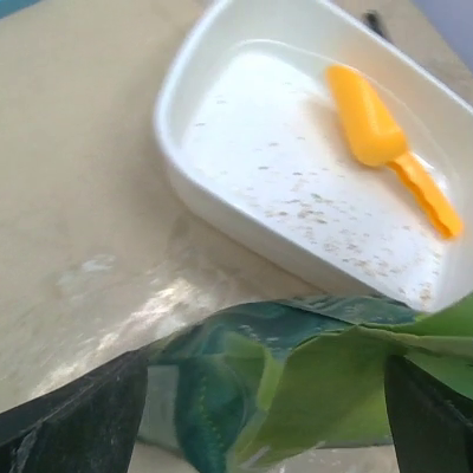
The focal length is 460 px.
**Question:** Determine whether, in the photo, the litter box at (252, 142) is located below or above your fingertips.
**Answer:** The litter box at (252, 142) appears above the fingertips in the photo.

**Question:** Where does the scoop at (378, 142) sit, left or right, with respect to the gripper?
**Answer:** right

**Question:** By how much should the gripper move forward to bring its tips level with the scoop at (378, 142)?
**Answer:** Looks like 343 millimetres.

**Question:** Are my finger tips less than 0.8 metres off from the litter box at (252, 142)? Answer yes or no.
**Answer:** Yes.

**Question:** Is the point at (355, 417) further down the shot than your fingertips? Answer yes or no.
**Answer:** Yes.

